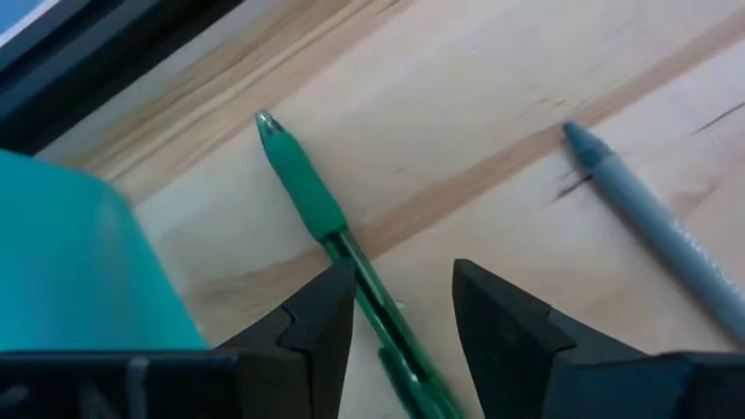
- Once the image is turned upside down by a half-turn rotation, is the green pen seen at (305, 185) on the right or left of the grey pen seen at (652, 227)?
1. right
2. left
- 1
- A person stands opposite the camera, facing it. Is 'reach left from the green pen seen at (305, 185)' the right advice for getting the grey pen seen at (652, 227)?
1. no
2. yes
- 2
